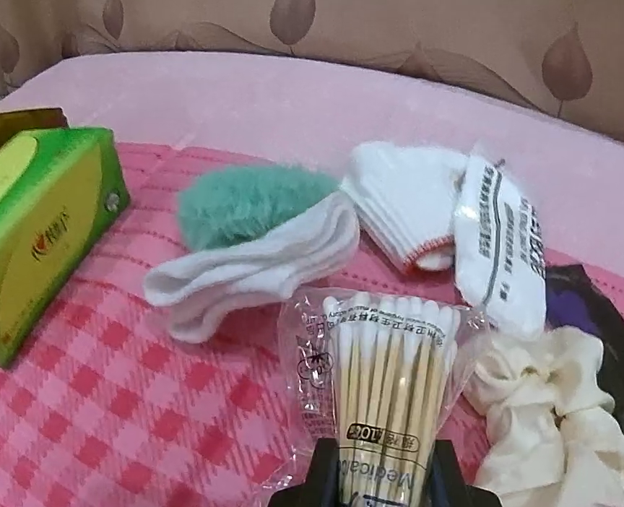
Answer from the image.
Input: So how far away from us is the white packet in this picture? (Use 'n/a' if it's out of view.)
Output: 19.6 centimeters
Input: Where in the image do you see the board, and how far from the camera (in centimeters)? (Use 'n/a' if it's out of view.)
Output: n/a
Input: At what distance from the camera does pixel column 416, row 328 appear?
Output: 12.0 centimeters
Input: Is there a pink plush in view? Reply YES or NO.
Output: NO
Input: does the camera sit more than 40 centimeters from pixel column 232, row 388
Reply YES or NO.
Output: NO
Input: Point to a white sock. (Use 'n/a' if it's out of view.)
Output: column 250, row 276
